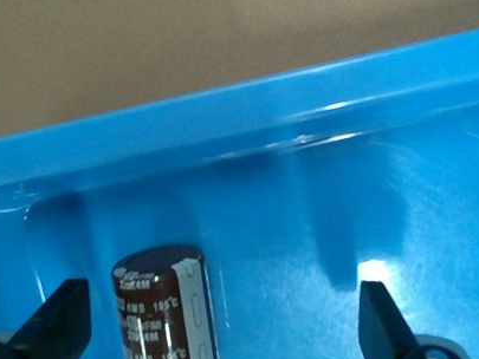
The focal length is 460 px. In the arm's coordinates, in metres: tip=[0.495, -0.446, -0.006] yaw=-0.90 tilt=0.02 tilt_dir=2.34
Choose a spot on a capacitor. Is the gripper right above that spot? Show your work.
Capacitor: pixel (161, 282)
Going straight down, the gripper lands at: (224, 306)
Error right in the picture: about -0.017 m
Error up in the picture: about 0.021 m
Picture right, in the arm's axes = (cos(yaw), sin(yaw)) = (cos(-0.90), sin(-0.90)) = (0.622, -0.783)
Picture up, in the arm's axes = (-sin(yaw), cos(yaw)) = (0.783, 0.622)
Move = error right * picture right + error up * picture up = -0.017 * (0.622, -0.783) + 0.021 * (0.783, 0.622) = (0.006, 0.026) m
Goal = tip + move = (0.495, -0.446) + (0.006, 0.026) = (0.501, -0.420) m
Distance to move = sqrt(0.006^2 + 0.026^2) = 0.027 m
Lined up (within 0.02 m)? 0.027 >= 0.02, so no
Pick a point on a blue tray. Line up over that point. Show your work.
Blue tray: pixel (447, 169)
Going straight down, the gripper lands at: (224, 306)
Error right in the picture: about 0.078 m
Error up in the picture: about 0.048 m
Picture right, in the arm's axes = (cos(yaw), sin(yaw)) = (cos(-0.90), sin(-0.90)) = (0.622, -0.783)
Picture up, in the arm's axes = (-sin(yaw), cos(yaw)) = (0.783, 0.622)
Move = error right * picture right + error up * picture up = 0.078 * (0.622, -0.783) + 0.048 * (0.783, 0.622) = (0.086, -0.031) m
Goal = tip + move = (0.495, -0.446) + (0.086, -0.031) = (0.581, -0.477) m
Distance to move = sqrt(0.086^2 + (-0.031)^2) = 0.091 m
Lined up before the move (within 0.02 m)? 0.091 >= 0.02, so no
